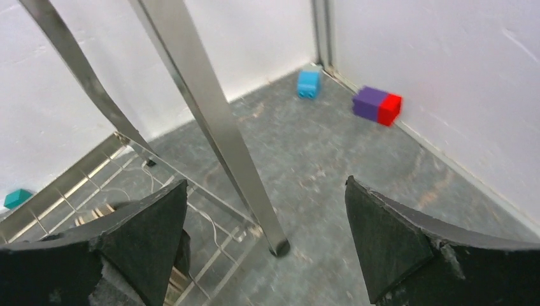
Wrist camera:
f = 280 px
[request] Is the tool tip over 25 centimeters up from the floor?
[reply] nope
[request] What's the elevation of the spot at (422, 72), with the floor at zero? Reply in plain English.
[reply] The spot at (422, 72) is 5.7 centimeters above the floor.
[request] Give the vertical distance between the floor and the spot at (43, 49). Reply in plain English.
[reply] Relative to the floor, the height of the spot at (43, 49) is 18.2 centimeters.
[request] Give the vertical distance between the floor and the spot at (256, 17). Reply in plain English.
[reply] Relative to the floor, the height of the spot at (256, 17) is 10.8 centimeters.
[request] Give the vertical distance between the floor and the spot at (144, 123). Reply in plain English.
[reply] Measured up from the floor, the spot at (144, 123) is at 1.9 centimeters.
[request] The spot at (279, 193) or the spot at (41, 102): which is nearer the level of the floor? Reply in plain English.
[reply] The one that's lower is the spot at (279, 193).
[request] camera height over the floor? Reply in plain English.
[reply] The camera is 29.6 centimeters above the floor.
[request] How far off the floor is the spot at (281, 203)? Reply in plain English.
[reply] Measured up from the floor, the spot at (281, 203) is at 0.0 centimeters.
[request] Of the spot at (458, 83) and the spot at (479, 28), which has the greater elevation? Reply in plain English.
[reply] The one that's higher is the spot at (479, 28).
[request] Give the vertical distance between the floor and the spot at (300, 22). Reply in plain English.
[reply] Measured up from the floor, the spot at (300, 22) is at 7.0 centimeters.
